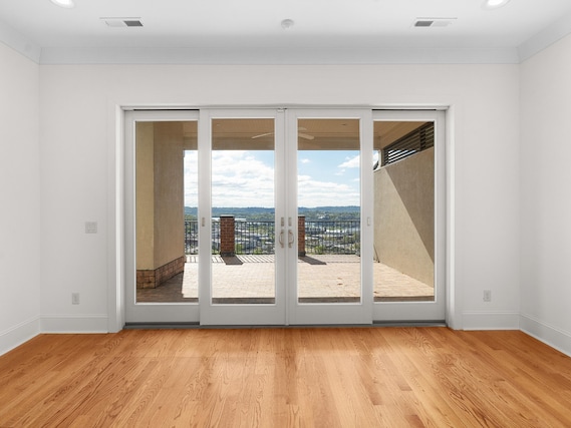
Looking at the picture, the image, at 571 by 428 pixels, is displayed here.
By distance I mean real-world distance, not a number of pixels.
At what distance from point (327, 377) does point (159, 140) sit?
2.85m

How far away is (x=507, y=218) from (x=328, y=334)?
2154 millimetres

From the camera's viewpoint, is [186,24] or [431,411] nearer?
[431,411]

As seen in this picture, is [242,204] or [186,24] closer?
[186,24]

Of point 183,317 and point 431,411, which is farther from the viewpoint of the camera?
point 183,317

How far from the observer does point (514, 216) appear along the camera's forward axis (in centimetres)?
363

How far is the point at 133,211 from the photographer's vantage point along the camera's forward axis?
379 cm

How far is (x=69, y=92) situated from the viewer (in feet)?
11.9

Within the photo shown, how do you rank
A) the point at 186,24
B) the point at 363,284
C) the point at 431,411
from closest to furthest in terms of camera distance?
the point at 431,411 < the point at 186,24 < the point at 363,284

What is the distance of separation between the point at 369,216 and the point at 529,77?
2.04m

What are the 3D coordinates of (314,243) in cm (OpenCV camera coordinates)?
(31, 31, 382)

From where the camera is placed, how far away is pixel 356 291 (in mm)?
3797

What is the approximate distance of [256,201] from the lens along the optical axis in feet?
12.4

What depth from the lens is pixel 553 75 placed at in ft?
10.5

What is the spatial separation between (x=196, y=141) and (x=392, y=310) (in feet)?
8.96

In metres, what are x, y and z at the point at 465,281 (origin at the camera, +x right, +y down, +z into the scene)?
(1.83, 0.68, 3.65)

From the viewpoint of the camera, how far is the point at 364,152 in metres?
3.77

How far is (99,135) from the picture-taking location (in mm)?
3621

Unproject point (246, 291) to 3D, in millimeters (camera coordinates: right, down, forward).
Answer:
(-409, 810, 3778)

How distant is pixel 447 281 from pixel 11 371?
3.96 m

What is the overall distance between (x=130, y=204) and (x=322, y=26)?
256 cm

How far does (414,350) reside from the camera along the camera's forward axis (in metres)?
3.11

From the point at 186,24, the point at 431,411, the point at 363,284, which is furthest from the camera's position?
the point at 363,284
